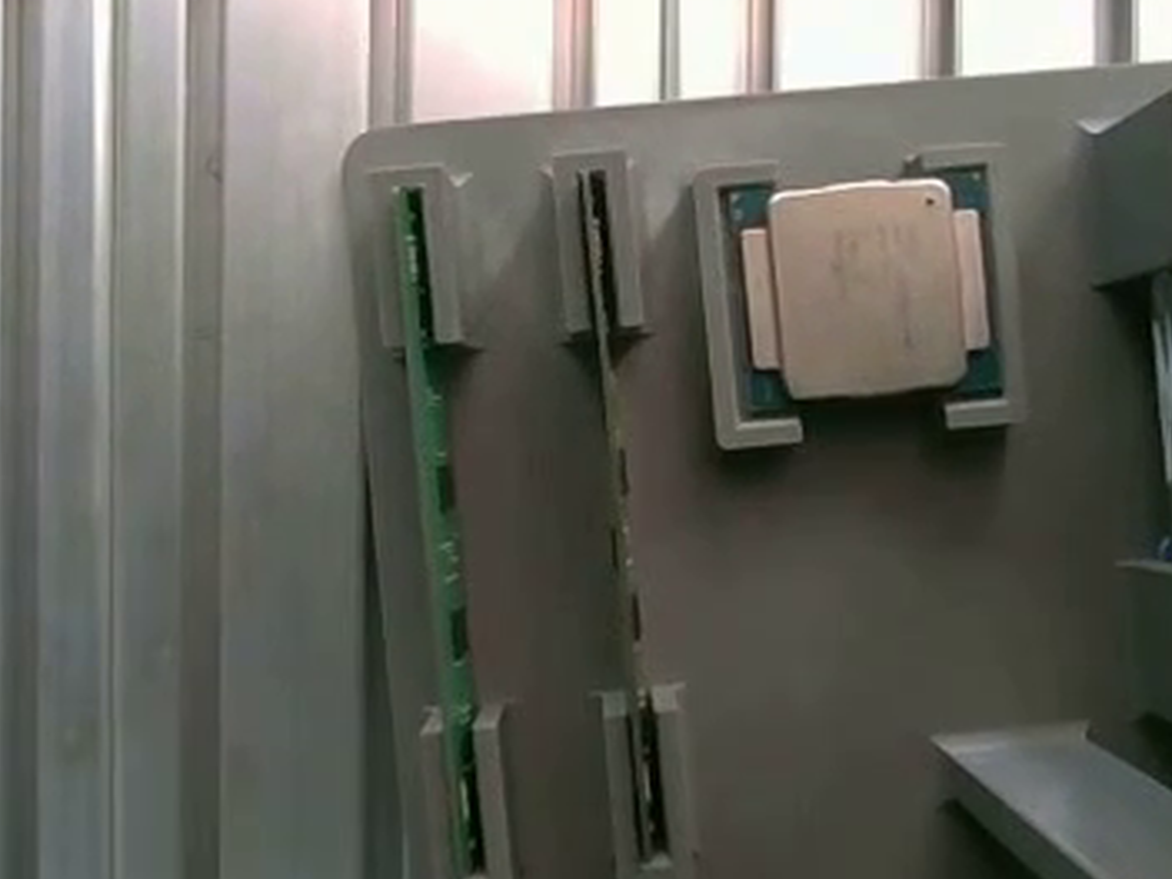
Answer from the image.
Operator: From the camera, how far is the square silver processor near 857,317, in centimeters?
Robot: approx. 26.7 cm
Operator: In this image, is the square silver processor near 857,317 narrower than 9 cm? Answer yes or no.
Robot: yes
